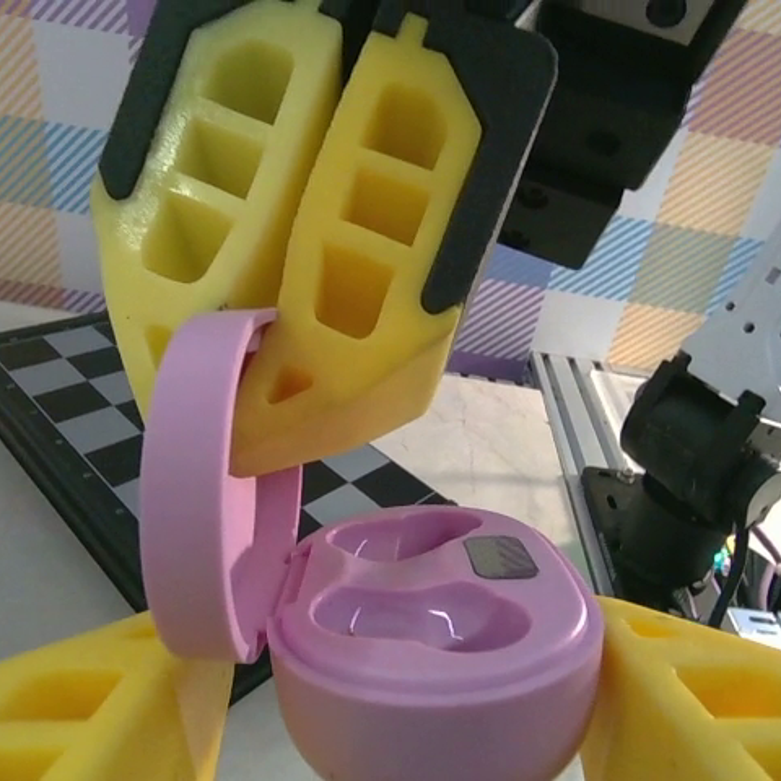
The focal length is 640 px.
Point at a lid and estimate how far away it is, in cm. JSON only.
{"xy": [215, 529], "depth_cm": 6.3}
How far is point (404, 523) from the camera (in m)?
0.100
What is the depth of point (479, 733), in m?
0.064
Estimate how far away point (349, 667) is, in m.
0.065
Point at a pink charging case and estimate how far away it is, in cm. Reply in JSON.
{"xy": [431, 635], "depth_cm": 7.5}
